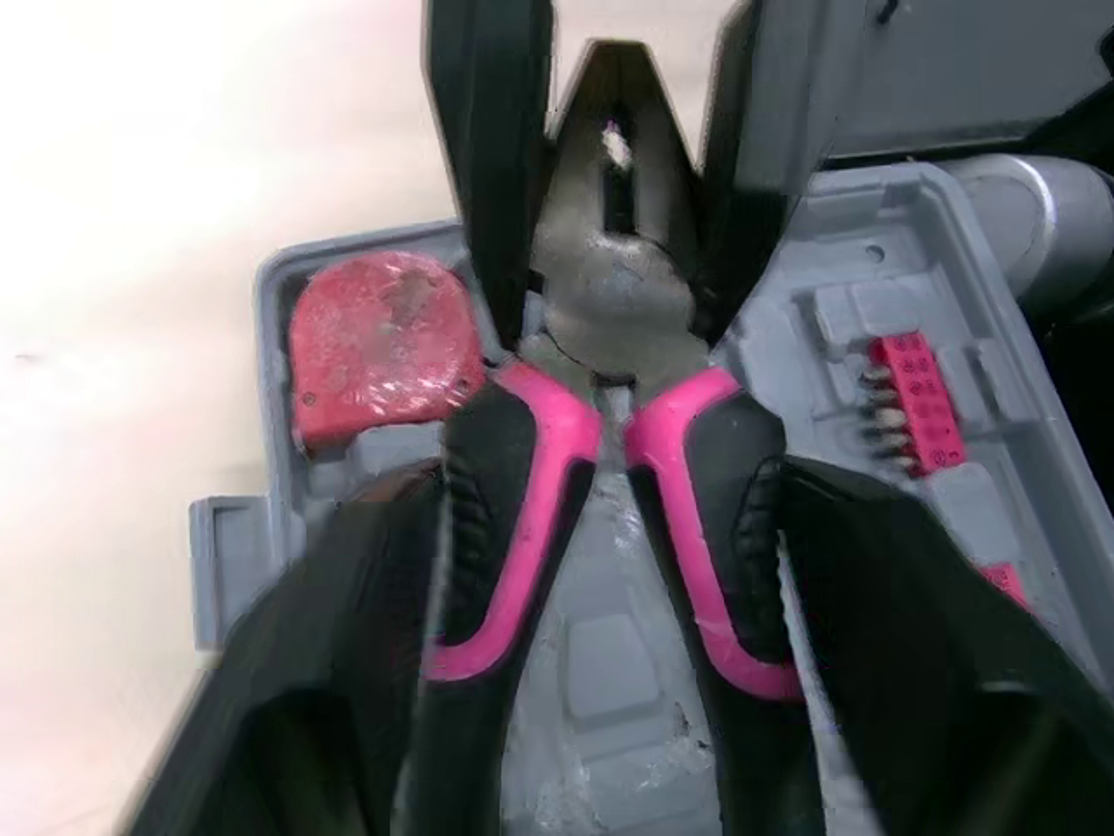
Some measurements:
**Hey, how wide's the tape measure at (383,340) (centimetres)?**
6.0 cm

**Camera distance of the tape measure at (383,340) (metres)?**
0.220 m

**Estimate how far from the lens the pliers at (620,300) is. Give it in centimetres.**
9.8 cm

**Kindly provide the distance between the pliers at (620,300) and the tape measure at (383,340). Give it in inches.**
5.5 in

